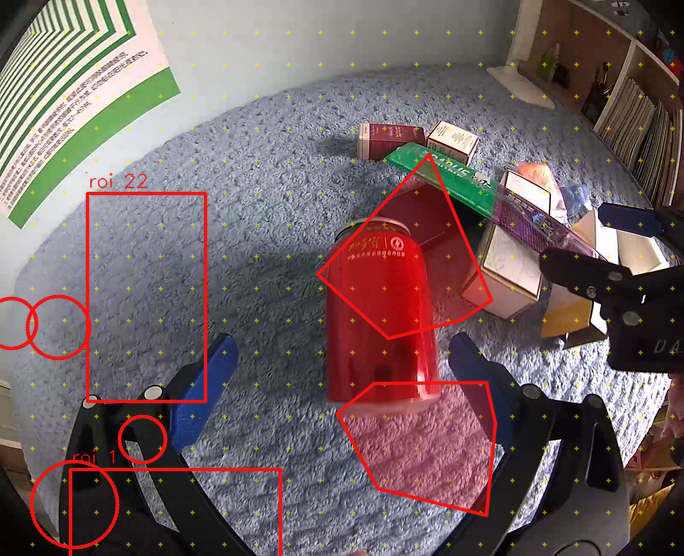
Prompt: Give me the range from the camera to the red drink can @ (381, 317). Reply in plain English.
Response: 0.129 m or so.

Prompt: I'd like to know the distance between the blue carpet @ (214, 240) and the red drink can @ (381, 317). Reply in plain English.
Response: Straight line: 0.178 m.

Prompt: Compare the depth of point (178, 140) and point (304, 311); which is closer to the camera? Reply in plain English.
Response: Looks like point (304, 311).

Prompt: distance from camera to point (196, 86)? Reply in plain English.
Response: Approximately 0.273 m.

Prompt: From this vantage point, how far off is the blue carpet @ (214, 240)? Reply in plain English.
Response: It's about 0.226 m away.

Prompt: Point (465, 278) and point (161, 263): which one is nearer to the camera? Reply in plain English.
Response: The closer one is point (465, 278).

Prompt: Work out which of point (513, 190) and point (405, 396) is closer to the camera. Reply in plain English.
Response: Point (405, 396) is closer to the camera.

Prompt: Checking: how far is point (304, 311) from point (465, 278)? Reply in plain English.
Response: I get 0.127 m.

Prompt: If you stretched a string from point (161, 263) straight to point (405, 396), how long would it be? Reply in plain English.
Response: I get 0.248 m.

